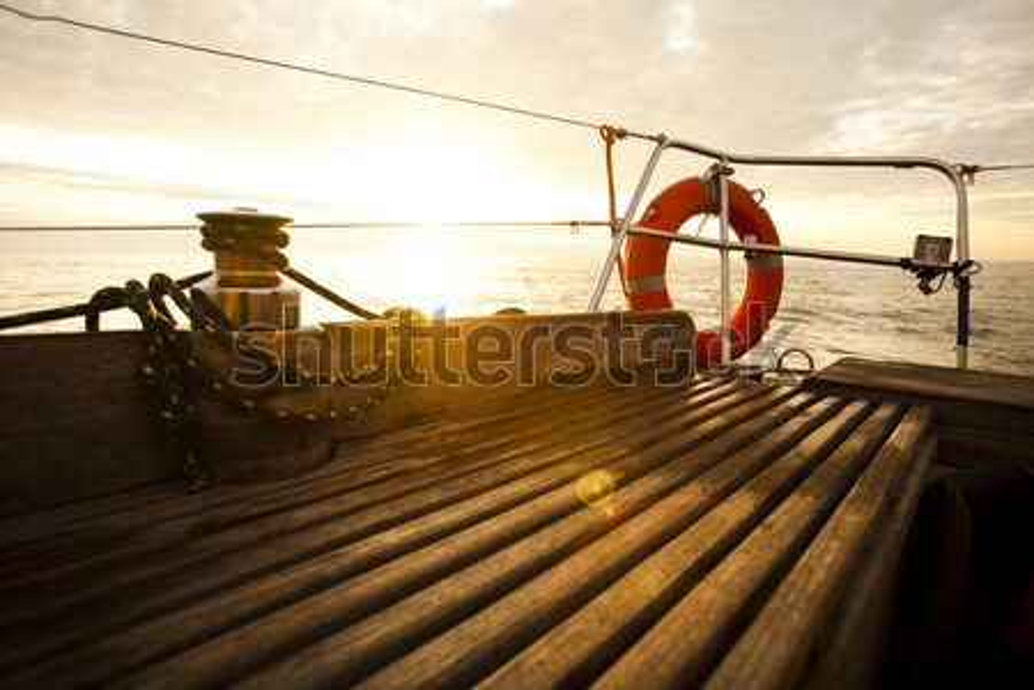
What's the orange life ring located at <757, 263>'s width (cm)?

roughly 64.8 centimetres

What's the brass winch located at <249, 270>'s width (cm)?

roughly 16.6 centimetres

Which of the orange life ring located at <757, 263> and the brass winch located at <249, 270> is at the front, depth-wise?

the brass winch

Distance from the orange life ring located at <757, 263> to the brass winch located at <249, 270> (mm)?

roughly 2289 millimetres

